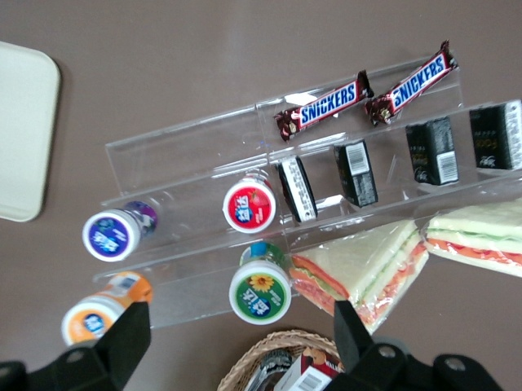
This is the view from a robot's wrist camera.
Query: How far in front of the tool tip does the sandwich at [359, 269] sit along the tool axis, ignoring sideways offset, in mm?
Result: 115 millimetres
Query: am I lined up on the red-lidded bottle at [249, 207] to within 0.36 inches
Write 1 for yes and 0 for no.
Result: 0
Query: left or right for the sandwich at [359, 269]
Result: Right
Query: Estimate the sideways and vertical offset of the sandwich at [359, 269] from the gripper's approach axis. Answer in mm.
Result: Right 91 millimetres, down 25 millimetres
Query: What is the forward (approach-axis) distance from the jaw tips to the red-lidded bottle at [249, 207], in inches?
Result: 6.9 inches
